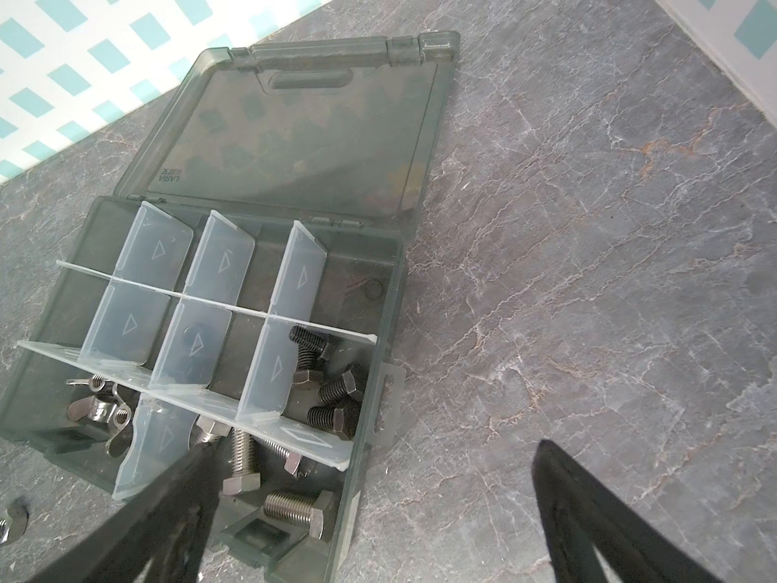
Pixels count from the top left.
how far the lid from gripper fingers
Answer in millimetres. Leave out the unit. 309
